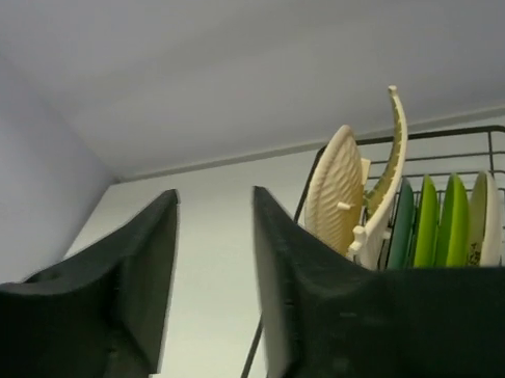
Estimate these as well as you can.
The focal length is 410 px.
Query: What forward distance along the tool axis separates the fingertips from the cream plate at column 485, row 218?
Result: about 0.100 m
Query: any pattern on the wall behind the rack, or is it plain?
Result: Plain, no pattern
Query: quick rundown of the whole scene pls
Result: Two dark, blurry gripper fingers reach in from the bottom of the frame. On the right, a black wire rack holds green and cream plate-like pieces standing on edge. The background is a plain pale wall and a grey surface.
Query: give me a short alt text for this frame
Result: Gripper near a rack of upright plates
